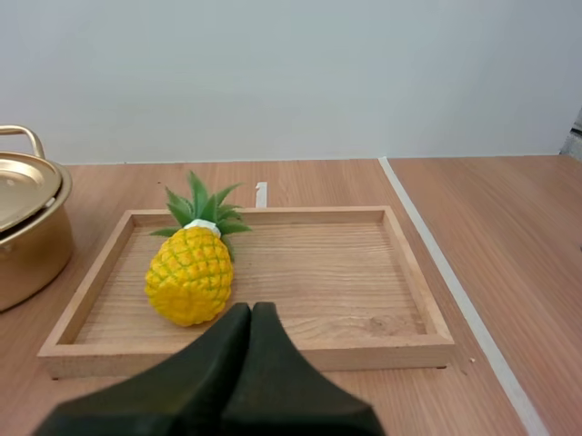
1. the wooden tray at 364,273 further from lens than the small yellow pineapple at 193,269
yes
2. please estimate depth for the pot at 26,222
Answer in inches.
9.8 inches
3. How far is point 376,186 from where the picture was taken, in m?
0.425 meters
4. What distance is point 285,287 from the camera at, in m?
0.281 meters
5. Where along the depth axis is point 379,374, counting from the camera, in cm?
22.8 centimeters
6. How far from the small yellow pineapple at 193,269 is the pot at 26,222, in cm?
13.5 centimeters
